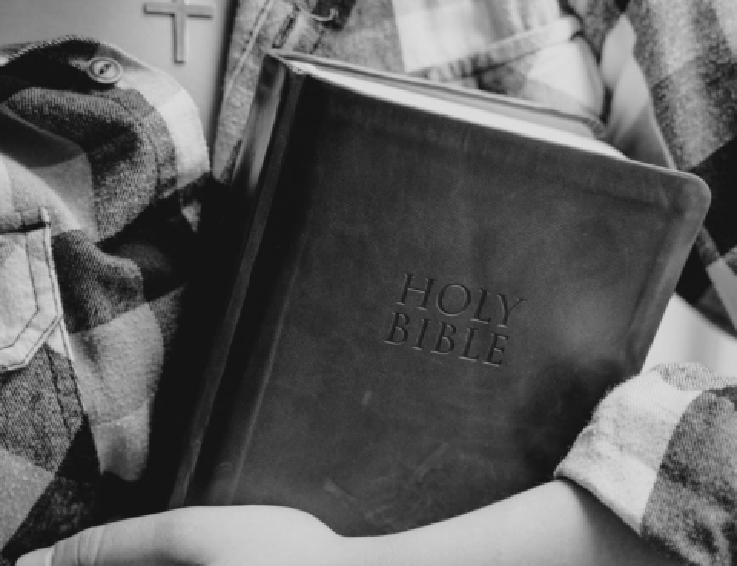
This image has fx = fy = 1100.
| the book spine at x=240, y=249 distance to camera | 39.4 centimeters |
